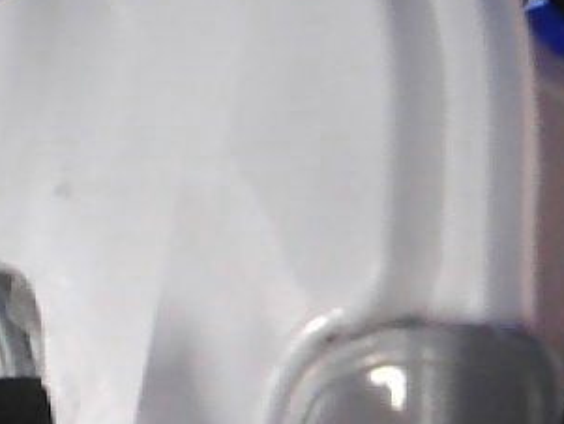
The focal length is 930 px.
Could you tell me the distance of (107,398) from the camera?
0.155 metres

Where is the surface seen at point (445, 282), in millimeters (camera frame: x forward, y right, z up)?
(110, 19, -8)

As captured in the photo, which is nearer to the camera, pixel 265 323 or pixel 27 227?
pixel 265 323

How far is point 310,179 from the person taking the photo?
126 mm

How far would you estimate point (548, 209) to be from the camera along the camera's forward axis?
4.78 inches

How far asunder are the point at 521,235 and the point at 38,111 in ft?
0.373

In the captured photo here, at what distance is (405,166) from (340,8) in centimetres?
2.6

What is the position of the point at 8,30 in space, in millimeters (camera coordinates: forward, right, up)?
(211, -62, 41)

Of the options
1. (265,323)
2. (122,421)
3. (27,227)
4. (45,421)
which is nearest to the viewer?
(45,421)

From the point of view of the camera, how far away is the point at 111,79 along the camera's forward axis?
0.559 ft

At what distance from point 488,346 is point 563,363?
12 millimetres

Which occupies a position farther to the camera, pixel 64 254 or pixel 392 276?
pixel 64 254

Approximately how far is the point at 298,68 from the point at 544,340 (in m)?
0.050

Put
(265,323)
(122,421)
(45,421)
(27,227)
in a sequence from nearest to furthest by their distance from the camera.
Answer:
1. (45,421)
2. (265,323)
3. (122,421)
4. (27,227)

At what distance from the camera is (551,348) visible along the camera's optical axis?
0.364 feet

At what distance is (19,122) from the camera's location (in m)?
0.196

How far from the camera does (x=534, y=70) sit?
0.120 metres

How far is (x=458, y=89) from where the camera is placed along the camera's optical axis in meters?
0.116

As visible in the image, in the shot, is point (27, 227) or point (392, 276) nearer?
point (392, 276)

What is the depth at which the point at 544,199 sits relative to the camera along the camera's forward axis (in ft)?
0.393

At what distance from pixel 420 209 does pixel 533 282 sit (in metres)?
0.016

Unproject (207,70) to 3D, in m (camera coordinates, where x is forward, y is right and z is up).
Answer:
(0.147, -0.012, 0.023)

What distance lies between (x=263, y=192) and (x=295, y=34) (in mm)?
23
